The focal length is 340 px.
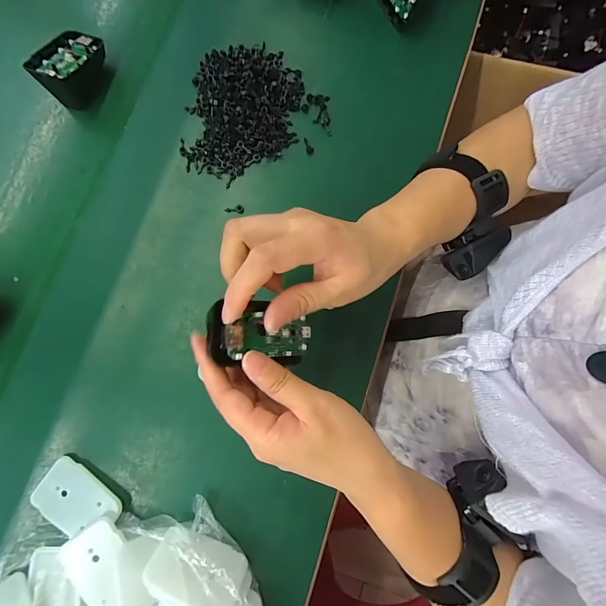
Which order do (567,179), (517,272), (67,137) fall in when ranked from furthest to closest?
(67,137)
(567,179)
(517,272)

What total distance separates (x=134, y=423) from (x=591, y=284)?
1.125ft

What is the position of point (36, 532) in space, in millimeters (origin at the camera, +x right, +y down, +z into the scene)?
(-205, 177, 261)

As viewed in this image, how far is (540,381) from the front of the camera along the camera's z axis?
20.3 cm

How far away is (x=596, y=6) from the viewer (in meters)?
0.619

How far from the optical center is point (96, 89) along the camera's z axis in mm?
332

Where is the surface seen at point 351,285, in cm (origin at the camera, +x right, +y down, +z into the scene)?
(3.1, -1.1, 21.7)

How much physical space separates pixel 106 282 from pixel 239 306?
0.176m

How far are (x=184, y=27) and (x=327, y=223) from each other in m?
0.314

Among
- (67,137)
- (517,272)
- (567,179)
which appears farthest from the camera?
(67,137)

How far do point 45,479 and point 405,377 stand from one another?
32.2 centimetres

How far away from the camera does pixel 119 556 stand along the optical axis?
253 millimetres

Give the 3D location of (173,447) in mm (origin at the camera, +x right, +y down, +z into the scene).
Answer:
(-111, 123, 288)

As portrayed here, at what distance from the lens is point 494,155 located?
0.284 m

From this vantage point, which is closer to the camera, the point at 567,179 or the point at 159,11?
the point at 567,179

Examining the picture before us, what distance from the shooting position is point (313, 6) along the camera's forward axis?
34.9cm

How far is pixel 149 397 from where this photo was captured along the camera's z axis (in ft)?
0.969

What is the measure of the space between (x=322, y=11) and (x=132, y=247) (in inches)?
12.13

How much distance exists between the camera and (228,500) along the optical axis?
282 mm

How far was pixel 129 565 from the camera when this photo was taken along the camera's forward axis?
25.1 centimetres

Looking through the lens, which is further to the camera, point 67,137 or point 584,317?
point 67,137

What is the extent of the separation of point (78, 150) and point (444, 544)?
44.4 cm

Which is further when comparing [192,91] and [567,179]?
[192,91]
